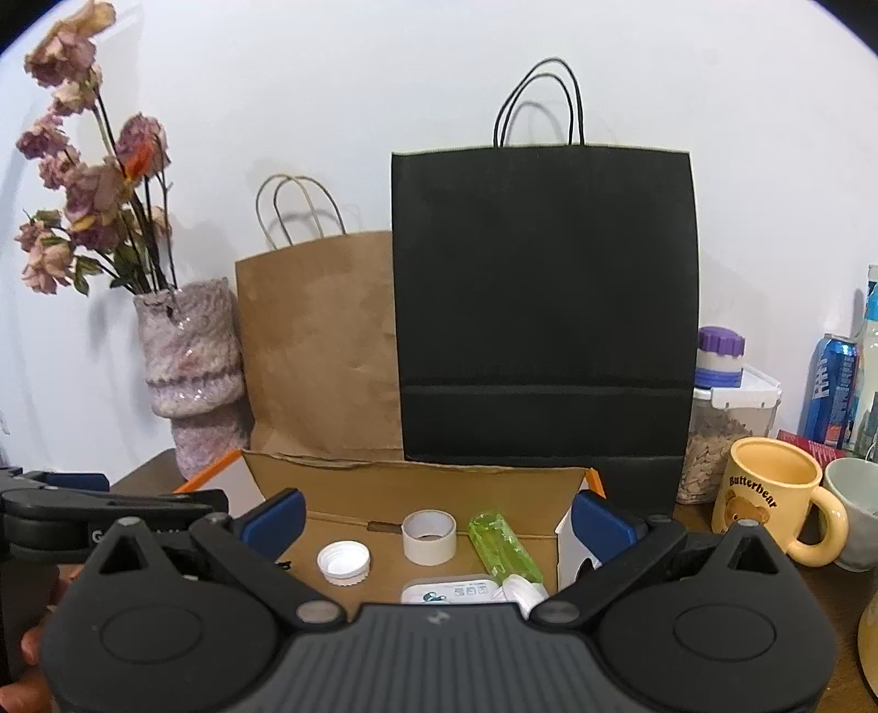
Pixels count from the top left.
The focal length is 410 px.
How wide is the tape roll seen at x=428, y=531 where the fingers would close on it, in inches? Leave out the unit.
1.7
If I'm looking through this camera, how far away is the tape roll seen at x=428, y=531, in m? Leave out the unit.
0.337
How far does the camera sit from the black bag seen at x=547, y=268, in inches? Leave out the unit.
11.9
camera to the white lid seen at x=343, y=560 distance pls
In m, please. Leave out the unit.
0.298
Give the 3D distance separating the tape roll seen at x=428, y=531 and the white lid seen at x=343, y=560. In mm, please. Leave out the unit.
78
